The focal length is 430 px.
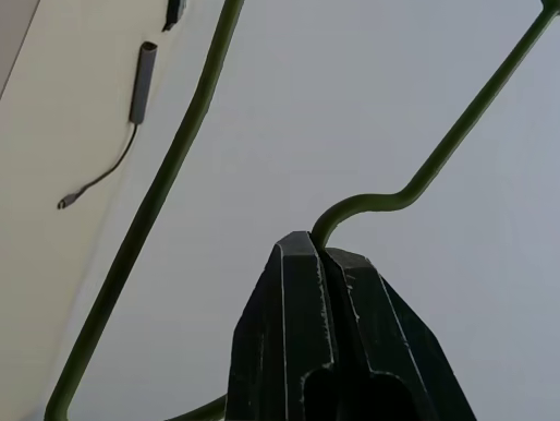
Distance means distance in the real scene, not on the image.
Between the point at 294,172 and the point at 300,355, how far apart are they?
61.6 cm

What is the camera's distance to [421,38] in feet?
2.196

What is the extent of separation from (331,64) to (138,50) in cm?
29.6

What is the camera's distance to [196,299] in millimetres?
650

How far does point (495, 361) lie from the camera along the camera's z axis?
63.9 cm

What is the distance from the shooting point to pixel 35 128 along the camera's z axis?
0.370 metres

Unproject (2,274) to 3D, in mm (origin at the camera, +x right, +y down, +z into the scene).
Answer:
(-268, 62, 413)

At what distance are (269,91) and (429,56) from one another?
0.838 ft

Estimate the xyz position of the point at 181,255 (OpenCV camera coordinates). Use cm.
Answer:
(-14.8, 6.8, 64.5)

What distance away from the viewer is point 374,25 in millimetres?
688

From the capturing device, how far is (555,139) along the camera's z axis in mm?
658

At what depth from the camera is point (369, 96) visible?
2.248 ft

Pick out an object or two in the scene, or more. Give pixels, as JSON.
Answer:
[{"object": "wire", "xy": [378, 200]}]

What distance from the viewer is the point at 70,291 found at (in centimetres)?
61.5

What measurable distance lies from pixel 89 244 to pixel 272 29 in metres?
0.419

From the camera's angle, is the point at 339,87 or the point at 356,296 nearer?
the point at 356,296

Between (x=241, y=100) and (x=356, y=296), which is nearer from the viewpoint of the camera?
(x=356, y=296)
